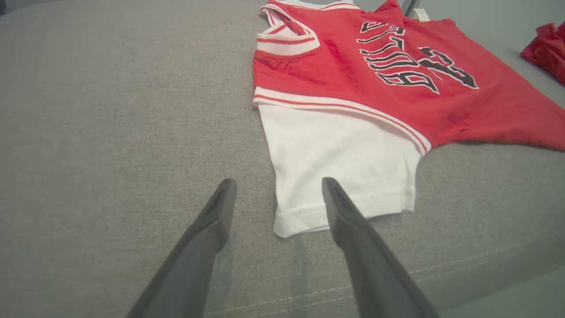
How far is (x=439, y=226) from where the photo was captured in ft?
0.549

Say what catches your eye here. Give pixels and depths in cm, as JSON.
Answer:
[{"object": "jersey", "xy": [344, 149], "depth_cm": 16.7}]

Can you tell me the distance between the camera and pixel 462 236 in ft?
0.554

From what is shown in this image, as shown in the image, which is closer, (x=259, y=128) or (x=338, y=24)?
(x=259, y=128)

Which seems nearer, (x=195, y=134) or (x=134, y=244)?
(x=134, y=244)

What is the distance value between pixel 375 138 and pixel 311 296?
0.124 meters

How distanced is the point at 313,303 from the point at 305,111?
14.2 cm

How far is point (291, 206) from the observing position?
0.149 meters

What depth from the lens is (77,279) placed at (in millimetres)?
114

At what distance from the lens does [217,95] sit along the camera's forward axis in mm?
192

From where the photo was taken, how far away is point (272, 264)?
0.439ft

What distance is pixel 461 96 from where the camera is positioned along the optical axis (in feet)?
0.759

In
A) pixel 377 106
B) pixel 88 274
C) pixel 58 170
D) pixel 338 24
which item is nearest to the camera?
pixel 88 274

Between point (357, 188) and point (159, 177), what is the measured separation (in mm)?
138

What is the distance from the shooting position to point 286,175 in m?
0.155

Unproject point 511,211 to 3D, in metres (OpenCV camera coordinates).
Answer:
(0.204, 0.038, 0.184)

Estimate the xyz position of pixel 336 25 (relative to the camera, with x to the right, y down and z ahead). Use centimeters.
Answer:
(7.4, -20.0, 29.6)

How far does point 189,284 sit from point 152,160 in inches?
4.63
